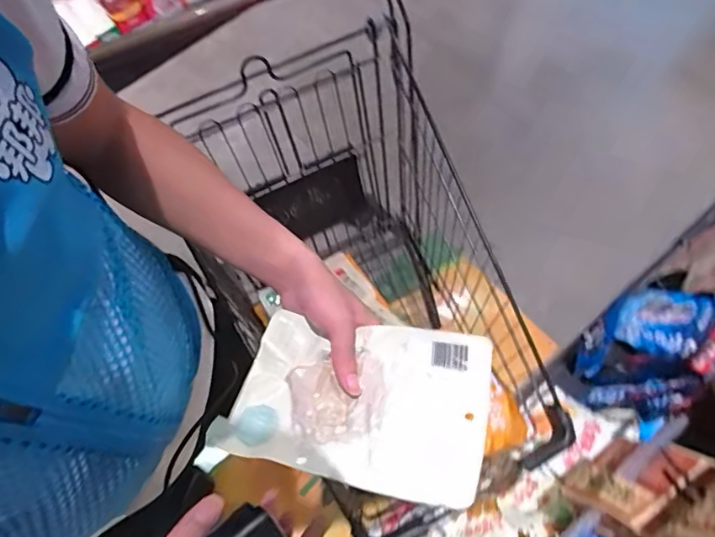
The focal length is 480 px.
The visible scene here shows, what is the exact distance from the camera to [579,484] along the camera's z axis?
2.381 feet

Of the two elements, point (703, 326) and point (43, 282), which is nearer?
point (43, 282)

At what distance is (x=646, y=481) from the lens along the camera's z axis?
64.3 cm

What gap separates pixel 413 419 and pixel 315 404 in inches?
3.22

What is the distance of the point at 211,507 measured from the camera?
0.304 m

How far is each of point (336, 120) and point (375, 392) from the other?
504 millimetres

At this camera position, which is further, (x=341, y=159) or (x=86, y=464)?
(x=341, y=159)

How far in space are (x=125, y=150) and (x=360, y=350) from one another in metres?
0.275

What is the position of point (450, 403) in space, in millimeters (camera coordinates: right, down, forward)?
(76, 110, 390)

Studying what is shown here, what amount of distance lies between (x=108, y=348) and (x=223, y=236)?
16.4 cm

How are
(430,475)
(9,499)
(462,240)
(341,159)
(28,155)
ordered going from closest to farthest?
1. (28,155)
2. (9,499)
3. (430,475)
4. (462,240)
5. (341,159)

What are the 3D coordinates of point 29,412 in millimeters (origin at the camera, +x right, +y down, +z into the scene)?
(-176, 77, 256)

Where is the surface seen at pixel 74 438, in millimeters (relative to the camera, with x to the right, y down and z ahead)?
(-172, 103, 290)

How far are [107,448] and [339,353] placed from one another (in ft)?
0.590

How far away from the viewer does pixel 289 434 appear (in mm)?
390

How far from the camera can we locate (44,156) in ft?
0.778

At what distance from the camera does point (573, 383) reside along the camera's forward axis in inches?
44.77

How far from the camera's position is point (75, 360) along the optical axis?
0.924 feet

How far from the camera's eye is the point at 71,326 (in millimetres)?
276

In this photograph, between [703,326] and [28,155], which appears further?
[703,326]

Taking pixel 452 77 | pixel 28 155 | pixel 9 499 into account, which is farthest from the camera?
pixel 452 77

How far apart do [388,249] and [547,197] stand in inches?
40.45

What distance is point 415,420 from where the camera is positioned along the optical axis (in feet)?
1.275
